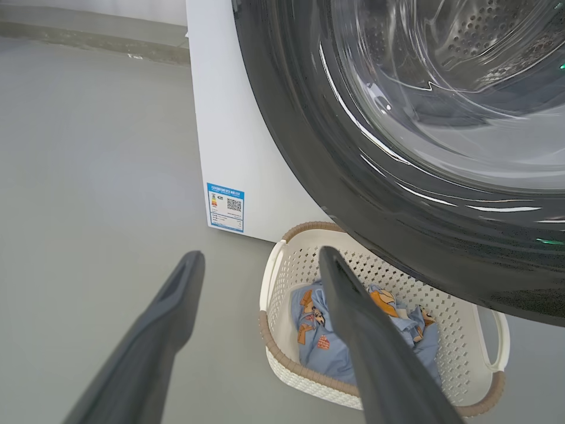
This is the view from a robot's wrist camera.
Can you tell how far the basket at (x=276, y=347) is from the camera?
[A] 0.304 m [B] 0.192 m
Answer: [A] 0.304 m
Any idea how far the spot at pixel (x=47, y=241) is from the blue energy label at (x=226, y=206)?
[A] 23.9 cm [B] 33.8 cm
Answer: [B] 33.8 cm
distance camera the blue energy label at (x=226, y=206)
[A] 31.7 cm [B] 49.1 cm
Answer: [B] 49.1 cm
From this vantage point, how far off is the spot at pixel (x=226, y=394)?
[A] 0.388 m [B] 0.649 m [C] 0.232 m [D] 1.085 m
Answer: [A] 0.388 m
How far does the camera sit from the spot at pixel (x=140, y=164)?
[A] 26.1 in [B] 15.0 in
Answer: [A] 26.1 in
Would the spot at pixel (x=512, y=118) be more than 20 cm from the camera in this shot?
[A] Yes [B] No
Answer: [A] Yes
